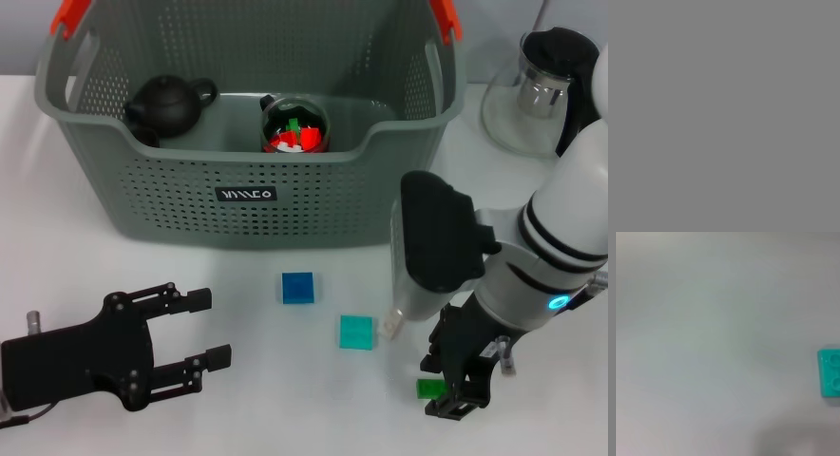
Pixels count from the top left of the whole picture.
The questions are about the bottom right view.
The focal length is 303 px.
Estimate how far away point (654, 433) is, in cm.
21.5
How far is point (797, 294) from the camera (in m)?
0.226
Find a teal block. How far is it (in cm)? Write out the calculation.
Location: (834, 372)
Opposite edges: (834, 348), (834, 398)
Span in the image = 398 - 348 = 50 px
Real span ~ 3.2 cm
Depth = focal length * real span / span in the image = 303 * 3.2 / 50 = 19.4 cm
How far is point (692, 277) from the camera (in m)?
0.239
